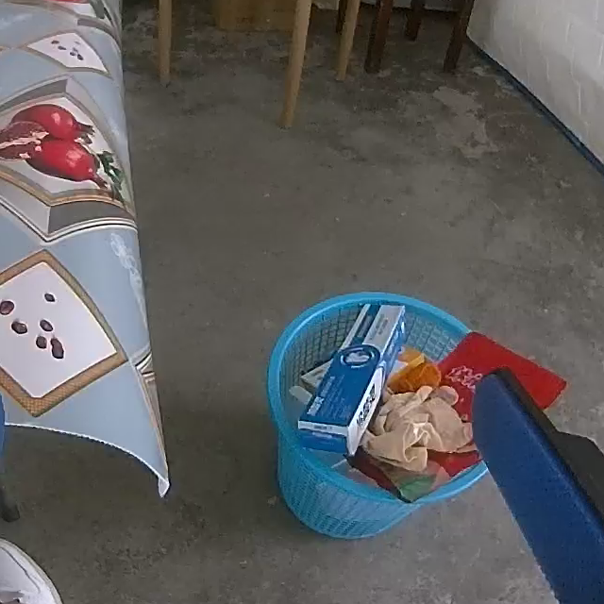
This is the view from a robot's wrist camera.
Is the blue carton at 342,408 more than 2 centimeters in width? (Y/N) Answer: Y
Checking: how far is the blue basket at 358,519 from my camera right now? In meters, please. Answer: ~0.542 meters
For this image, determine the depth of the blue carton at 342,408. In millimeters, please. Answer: ~483 millimeters
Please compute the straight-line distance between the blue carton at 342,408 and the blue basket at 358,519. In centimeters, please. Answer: ~16.4 centimeters
